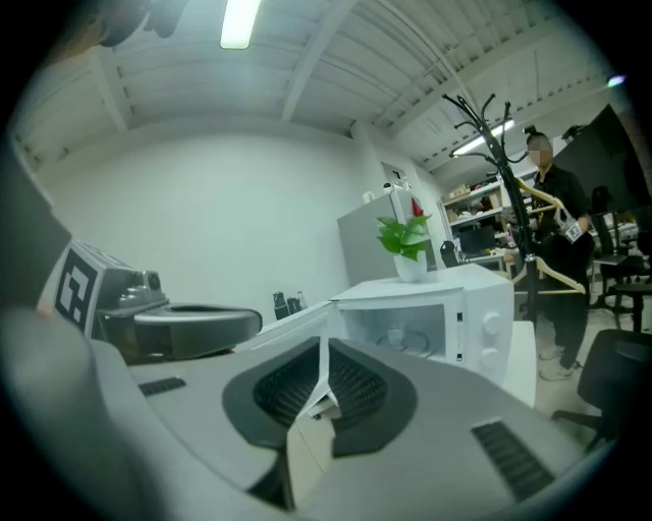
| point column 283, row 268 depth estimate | 41.6 in |
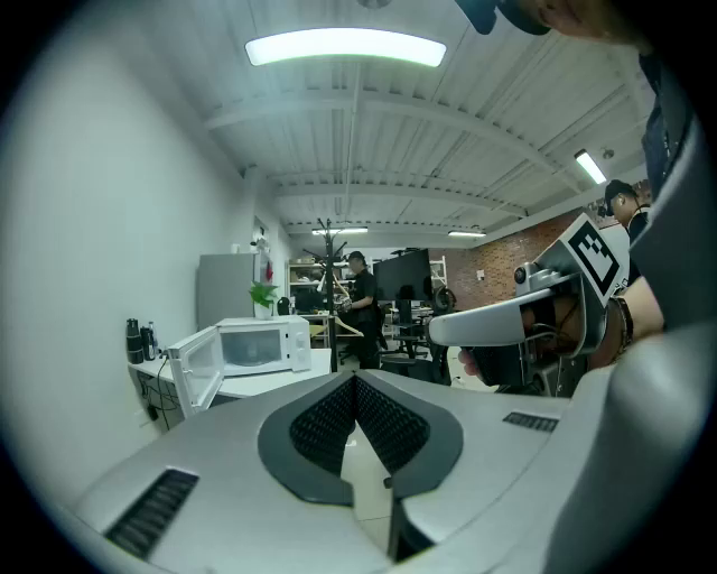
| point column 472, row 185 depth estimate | 93.2 in |
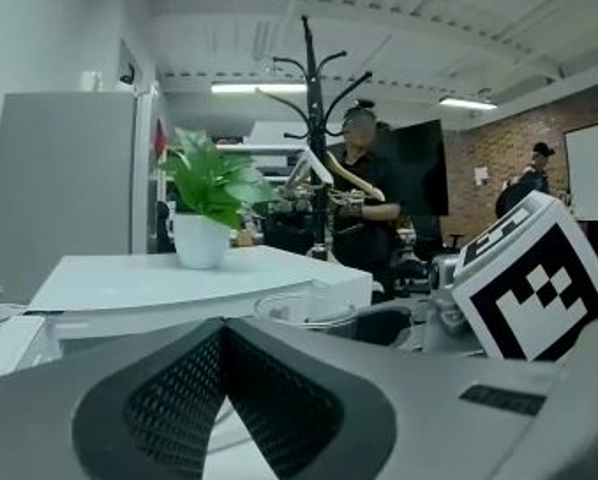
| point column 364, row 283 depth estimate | 16.2 in |
